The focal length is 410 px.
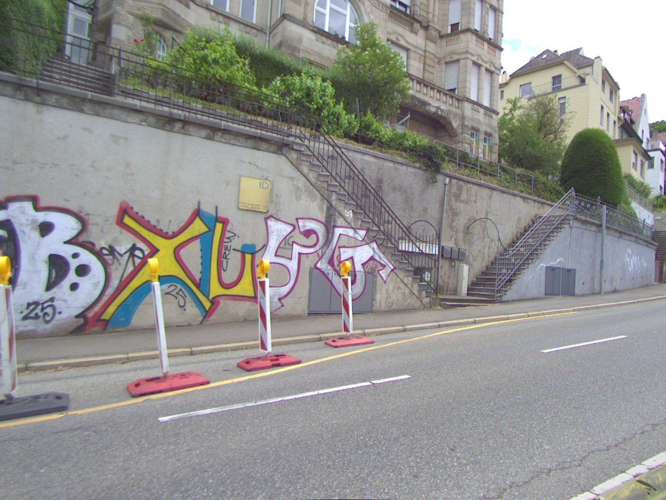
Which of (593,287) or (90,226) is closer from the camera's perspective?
(90,226)

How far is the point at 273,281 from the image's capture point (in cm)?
965

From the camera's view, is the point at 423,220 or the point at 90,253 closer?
the point at 90,253

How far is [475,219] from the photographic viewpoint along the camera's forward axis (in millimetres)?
15687

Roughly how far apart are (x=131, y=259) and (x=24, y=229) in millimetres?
1738

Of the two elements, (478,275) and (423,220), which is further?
(478,275)

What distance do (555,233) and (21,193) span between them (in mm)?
17066

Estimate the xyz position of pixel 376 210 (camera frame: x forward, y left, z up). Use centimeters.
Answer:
(1307, -138, 121)

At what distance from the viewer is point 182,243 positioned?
8648mm

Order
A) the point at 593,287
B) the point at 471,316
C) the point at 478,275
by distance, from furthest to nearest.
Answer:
1. the point at 593,287
2. the point at 478,275
3. the point at 471,316

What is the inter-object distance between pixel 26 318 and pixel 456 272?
41.3 ft

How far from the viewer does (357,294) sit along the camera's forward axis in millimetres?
10818

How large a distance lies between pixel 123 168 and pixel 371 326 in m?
5.85

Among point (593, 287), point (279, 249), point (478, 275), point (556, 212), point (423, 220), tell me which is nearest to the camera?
point (279, 249)

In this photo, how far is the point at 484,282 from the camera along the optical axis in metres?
15.0

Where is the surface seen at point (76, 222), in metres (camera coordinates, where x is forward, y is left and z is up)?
(7.70, 4.71, 0.49)

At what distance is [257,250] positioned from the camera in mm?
9486

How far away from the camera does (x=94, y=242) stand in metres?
7.88

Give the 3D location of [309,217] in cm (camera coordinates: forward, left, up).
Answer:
(1009, 57, 76)

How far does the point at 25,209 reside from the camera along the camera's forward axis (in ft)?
24.1

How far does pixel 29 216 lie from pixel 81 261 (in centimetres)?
110

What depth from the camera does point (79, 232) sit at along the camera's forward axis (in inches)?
306

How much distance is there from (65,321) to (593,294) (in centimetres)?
1771
